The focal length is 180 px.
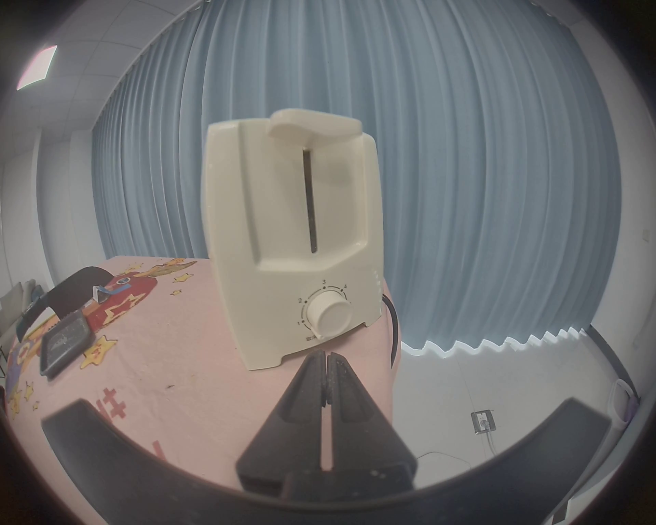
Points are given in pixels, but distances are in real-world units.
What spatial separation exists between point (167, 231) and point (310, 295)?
156.3 cm

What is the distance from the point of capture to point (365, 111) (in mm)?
584

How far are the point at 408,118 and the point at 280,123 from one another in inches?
31.40

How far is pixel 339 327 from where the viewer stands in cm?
11.5

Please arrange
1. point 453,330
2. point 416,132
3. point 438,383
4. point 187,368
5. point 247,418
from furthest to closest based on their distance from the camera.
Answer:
point 453,330
point 438,383
point 416,132
point 187,368
point 247,418

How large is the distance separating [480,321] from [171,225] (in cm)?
206.9

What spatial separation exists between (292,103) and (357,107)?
0.291 m

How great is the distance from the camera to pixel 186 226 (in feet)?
3.174

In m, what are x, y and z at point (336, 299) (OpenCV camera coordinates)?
(0.005, 0.024, 0.111)

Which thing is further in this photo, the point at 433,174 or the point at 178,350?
the point at 433,174

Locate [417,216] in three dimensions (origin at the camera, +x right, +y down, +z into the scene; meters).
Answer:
(0.389, -0.203, 0.714)

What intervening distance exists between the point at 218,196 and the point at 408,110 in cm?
84.3

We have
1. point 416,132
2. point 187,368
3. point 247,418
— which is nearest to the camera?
point 247,418

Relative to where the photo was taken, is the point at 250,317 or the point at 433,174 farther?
the point at 433,174

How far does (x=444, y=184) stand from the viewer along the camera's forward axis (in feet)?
2.046

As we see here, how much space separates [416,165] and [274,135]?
0.763m

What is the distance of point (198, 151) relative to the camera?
797 millimetres

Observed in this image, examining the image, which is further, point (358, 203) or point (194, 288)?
point (194, 288)

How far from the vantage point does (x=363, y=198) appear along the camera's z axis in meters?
0.118

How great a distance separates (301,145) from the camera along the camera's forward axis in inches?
3.40

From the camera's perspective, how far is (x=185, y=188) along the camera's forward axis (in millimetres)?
847

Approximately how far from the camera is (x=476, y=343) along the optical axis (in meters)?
0.819

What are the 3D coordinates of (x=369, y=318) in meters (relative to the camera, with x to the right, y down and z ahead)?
(0.036, 0.050, 0.151)
